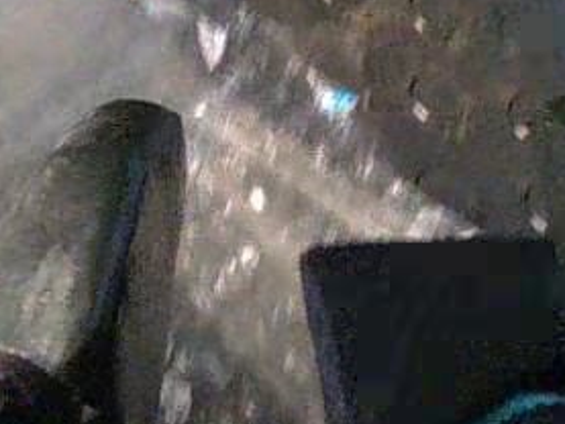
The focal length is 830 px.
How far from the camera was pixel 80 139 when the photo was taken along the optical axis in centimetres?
7.3

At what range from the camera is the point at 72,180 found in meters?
0.067

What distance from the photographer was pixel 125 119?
2.98 inches

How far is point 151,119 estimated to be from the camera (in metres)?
0.078
